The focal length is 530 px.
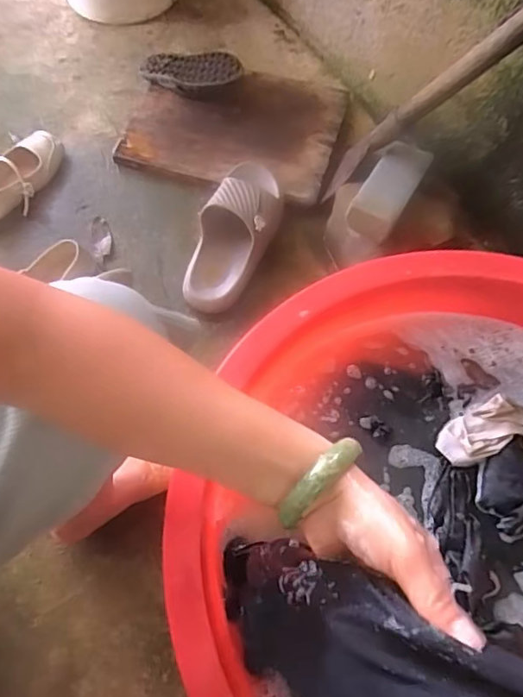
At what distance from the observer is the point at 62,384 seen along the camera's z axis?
0.909ft

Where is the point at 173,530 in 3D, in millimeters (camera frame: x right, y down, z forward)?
(-93, 190, 546)

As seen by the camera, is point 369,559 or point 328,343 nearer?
point 369,559

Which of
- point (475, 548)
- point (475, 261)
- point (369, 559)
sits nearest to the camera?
point (369, 559)

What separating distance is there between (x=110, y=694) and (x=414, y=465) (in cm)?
45.3

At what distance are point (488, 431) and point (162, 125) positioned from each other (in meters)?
0.72

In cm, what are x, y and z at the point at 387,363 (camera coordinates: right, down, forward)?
(16.4, 2.1, 70.5)

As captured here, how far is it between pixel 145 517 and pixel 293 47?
36.89 inches

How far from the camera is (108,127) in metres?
0.94

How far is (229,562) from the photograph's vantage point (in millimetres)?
592

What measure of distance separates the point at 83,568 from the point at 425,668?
0.51m

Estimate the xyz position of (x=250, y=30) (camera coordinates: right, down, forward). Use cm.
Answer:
(-2.5, -64.4, 109.0)

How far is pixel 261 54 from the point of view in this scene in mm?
1094

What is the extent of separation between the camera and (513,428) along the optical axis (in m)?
0.66

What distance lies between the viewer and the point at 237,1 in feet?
3.56

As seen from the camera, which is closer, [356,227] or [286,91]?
[356,227]

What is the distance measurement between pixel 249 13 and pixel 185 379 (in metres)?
1.05

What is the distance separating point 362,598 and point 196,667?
11.30 inches

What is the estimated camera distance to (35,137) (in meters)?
0.89

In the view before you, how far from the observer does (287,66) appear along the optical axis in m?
1.03

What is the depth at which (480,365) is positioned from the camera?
719mm

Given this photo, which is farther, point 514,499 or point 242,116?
point 242,116

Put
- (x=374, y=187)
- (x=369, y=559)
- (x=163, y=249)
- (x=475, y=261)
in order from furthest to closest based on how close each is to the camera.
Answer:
(x=163, y=249) → (x=374, y=187) → (x=475, y=261) → (x=369, y=559)
